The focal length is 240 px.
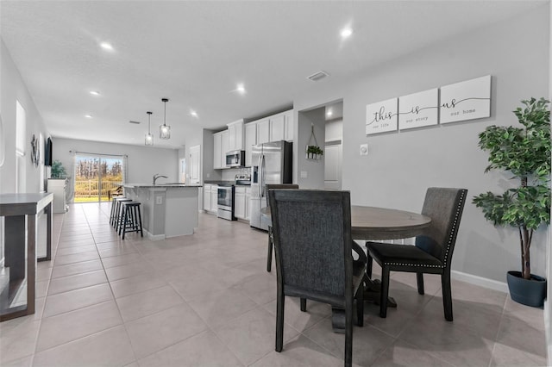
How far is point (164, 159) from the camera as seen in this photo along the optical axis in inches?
459

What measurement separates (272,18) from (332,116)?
3536mm

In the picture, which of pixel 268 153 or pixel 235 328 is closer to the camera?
pixel 235 328

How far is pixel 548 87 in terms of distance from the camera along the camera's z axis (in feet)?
6.77

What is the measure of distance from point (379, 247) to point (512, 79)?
6.75ft

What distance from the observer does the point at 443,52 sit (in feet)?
8.81

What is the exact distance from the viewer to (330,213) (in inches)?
48.6

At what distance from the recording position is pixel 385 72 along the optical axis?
318 centimetres

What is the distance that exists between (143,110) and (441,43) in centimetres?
568

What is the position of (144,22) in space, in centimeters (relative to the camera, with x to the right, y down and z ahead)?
(-132, -162, 243)

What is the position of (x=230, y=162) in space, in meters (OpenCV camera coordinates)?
(-1.21, -0.57, 6.46)

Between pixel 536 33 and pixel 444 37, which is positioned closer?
pixel 536 33

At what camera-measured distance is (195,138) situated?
317 inches

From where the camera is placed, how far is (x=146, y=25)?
2.46 meters

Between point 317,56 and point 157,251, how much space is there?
11.1 feet

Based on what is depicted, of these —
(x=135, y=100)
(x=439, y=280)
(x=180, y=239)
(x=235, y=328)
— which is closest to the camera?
(x=235, y=328)

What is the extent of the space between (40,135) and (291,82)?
21.3ft

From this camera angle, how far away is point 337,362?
135 centimetres

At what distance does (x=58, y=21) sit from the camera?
2418mm

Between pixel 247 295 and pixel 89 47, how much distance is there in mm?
3365

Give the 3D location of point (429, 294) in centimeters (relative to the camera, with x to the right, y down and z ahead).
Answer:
(140, 102, 221)

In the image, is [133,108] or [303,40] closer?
[303,40]

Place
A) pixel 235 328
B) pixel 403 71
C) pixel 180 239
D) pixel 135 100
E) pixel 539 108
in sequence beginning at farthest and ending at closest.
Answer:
pixel 135 100, pixel 180 239, pixel 403 71, pixel 539 108, pixel 235 328
